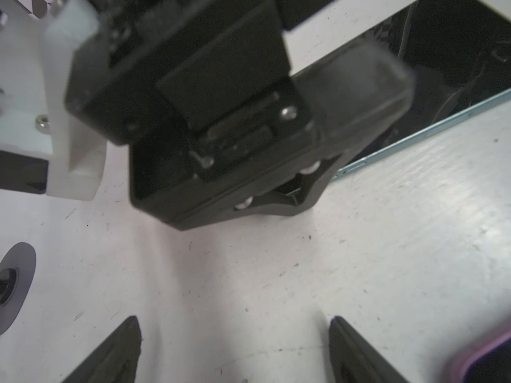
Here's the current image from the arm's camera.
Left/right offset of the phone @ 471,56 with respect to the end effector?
right by 113 mm
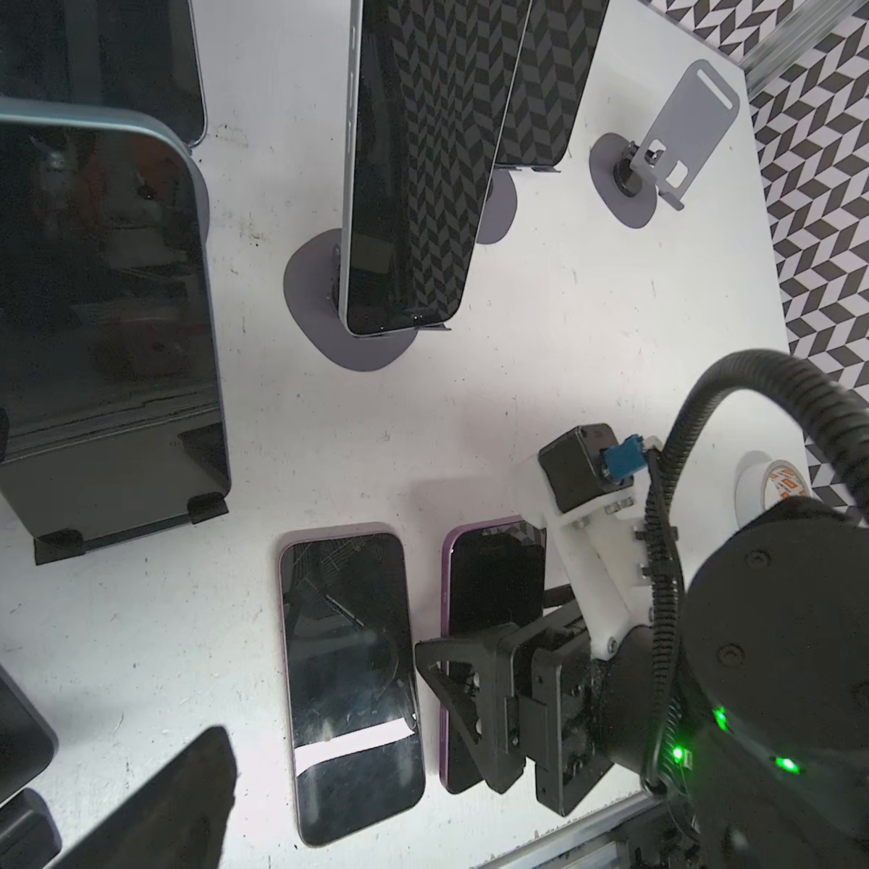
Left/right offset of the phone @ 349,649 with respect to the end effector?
left by 56 mm
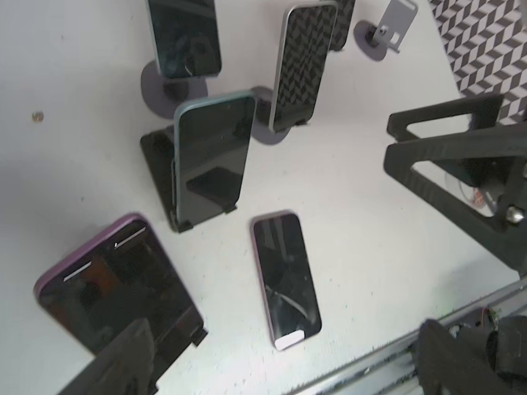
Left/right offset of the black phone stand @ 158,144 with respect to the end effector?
left by 139 mm
